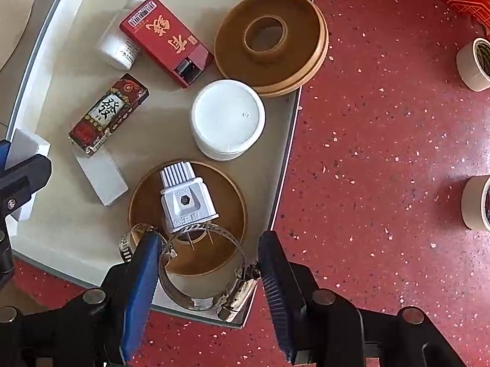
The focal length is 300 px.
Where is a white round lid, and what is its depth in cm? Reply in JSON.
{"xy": [227, 112], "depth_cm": 15.6}
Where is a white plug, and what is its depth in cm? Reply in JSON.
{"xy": [186, 201], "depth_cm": 19.1}
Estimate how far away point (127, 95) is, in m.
0.22
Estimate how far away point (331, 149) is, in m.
0.22
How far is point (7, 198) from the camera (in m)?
0.12
